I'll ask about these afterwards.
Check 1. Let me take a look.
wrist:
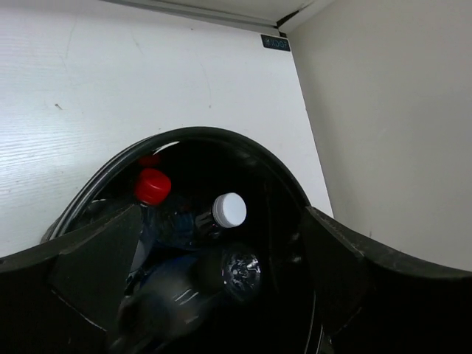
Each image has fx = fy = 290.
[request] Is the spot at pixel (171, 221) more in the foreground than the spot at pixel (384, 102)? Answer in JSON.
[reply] {"result": true}
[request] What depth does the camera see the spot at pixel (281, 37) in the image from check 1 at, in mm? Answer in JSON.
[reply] {"result_mm": 766}
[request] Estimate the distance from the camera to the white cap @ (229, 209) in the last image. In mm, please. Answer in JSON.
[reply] {"result_mm": 265}
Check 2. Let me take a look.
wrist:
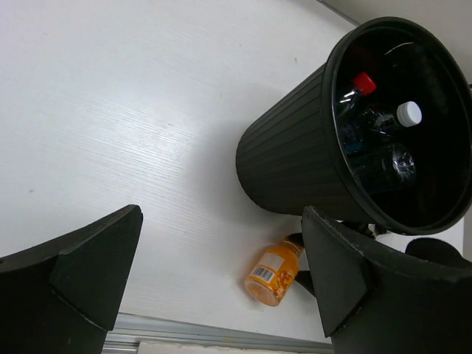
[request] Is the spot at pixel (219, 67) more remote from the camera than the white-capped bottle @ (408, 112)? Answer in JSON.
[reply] {"result": true}
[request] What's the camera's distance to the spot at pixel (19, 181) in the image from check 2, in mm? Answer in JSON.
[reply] {"result_mm": 384}
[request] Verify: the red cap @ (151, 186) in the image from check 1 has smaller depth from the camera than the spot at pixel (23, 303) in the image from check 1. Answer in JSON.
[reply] {"result": false}
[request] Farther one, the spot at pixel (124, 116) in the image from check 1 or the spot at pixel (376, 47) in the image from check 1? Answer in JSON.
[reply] {"result": "spot at pixel (376, 47) in the image from check 1"}
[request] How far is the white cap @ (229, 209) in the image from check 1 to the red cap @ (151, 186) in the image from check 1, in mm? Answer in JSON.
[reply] {"result_mm": 73}
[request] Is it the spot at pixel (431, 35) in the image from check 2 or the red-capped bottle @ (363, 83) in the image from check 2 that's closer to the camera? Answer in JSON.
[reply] {"result": "spot at pixel (431, 35) in the image from check 2"}
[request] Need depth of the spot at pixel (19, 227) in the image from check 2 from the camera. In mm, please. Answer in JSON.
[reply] {"result_mm": 379}
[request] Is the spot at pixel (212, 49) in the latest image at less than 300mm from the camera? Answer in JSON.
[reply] {"result": false}
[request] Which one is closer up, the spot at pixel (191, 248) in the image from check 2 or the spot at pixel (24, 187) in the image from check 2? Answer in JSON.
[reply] {"result": "spot at pixel (24, 187) in the image from check 2"}
